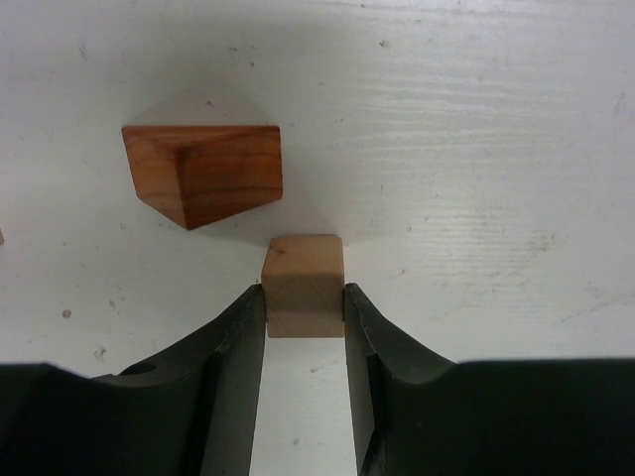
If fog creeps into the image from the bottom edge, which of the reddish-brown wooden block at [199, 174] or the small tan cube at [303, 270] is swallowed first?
the small tan cube
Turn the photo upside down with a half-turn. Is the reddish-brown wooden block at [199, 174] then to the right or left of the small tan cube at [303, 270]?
right
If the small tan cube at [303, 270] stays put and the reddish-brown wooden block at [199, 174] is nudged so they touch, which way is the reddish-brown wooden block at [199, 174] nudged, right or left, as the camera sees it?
right
